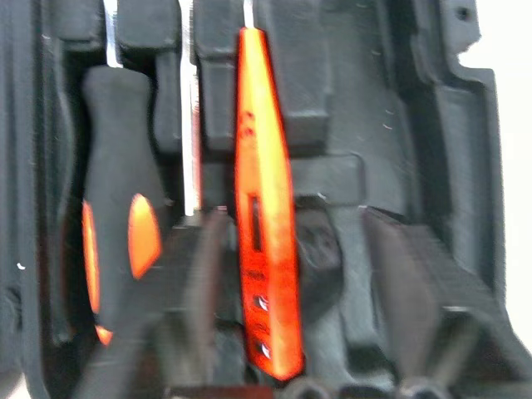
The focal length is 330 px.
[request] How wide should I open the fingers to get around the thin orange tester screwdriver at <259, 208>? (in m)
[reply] Probably around 0.019m.
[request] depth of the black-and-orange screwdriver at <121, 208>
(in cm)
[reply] Approximately 9.2cm.
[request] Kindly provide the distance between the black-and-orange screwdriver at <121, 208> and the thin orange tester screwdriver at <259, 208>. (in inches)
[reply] I get 1.5in.
